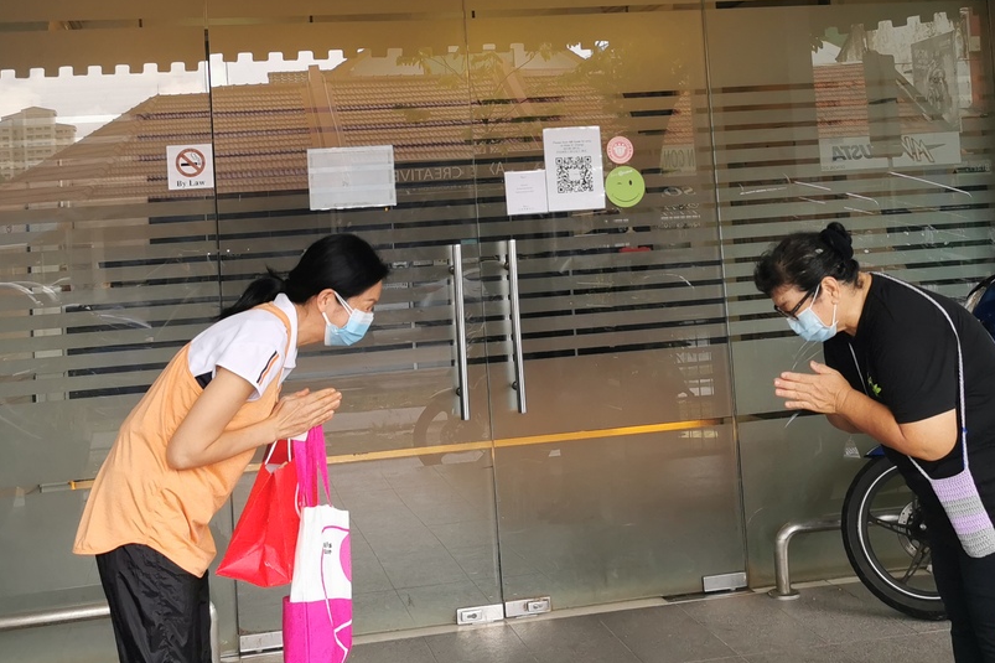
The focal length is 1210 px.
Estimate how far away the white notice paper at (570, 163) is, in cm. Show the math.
Endpoints: (573, 126), (574, 212)
Physical size ≈ 35.1 cm
Size in the image = sqrt((574 - 573)^2 + (212 - 126)^2) = 86 px
Distance = focal length * physical size / size in the image = 1210 * 35.1 / 86 = 493.8 cm
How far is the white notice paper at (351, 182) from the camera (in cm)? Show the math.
Endpoints: (307, 177), (395, 177)
Physical size ≈ 35.0 cm
Size in the image = 395 - 307 = 88 px
Distance = focal length * physical size / size in the image = 1210 * 35.0 / 88 = 481.2 cm
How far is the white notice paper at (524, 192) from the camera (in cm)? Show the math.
Endpoints: (526, 170), (526, 215)
Physical size ≈ 18.1 cm
Size in the image = 215 - 170 = 45 px
Distance = focal length * physical size / size in the image = 1210 * 18.1 / 45 = 486.7 cm
